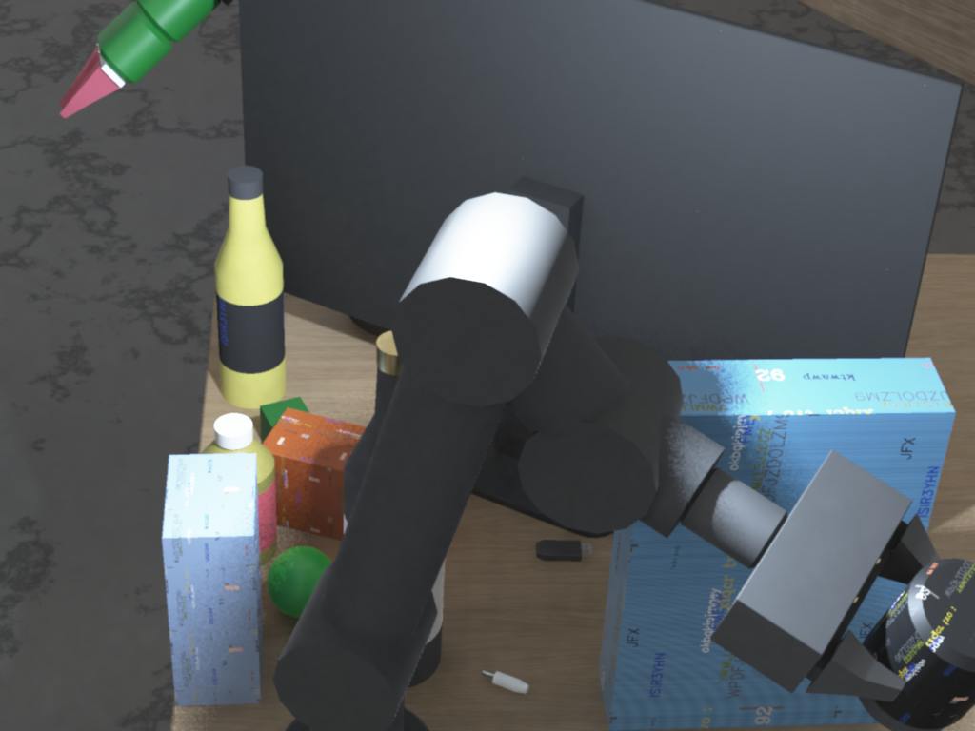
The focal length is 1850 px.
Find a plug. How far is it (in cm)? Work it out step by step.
Location: (506, 681)
Edges: (481, 672), (528, 689)
Span in the image = sqrt((528 - 481)**2 + (689 - 672)**2) = 50 px
Actual span ~ 3.9 cm
Distance = focal length * actual span / span in the image = 1850 * 3.9 / 50 = 144.3 cm
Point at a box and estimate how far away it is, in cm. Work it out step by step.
Location: (213, 579)
Edges: (207, 454), (217, 705)
Span in the image = sqrt((217 - 207)**2 + (705 - 454)**2) = 251 px
Actual span ~ 19.3 cm
Distance = focal length * actual span / span in the image = 1850 * 19.3 / 251 = 142.3 cm
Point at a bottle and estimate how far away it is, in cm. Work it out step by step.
Location: (249, 299)
Edges: (216, 288), (283, 285)
Span in the image = sqrt((283 - 216)**2 + (288 - 285)**2) = 67 px
Actual span ~ 5.9 cm
Distance = focal length * actual span / span in the image = 1850 * 5.9 / 67 = 162.9 cm
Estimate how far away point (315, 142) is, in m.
1.600
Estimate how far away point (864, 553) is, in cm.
112.4
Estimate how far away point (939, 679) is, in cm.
108.2
